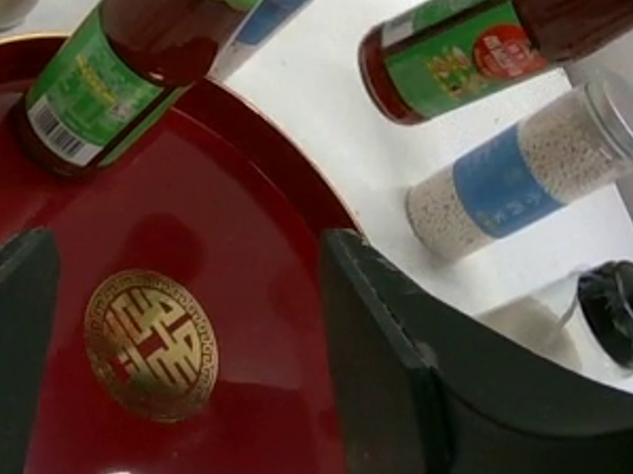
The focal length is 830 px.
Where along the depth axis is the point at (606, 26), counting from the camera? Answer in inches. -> about 12.9in
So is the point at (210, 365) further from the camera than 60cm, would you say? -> nope
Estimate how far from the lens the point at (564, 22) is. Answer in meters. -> about 0.328m
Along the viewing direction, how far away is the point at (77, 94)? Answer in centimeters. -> about 33.0cm
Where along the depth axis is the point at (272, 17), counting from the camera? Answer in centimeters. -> about 43.7cm
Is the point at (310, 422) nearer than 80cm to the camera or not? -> yep
